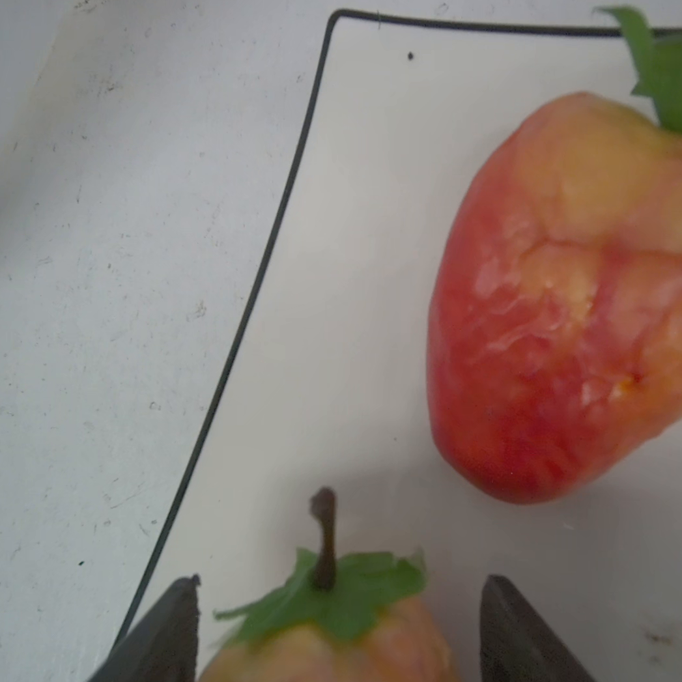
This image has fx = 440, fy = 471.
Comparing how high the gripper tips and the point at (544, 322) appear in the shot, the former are lower.
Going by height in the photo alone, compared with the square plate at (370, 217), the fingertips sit lower.
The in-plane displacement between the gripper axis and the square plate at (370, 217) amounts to 24 mm to the right and 58 mm up.
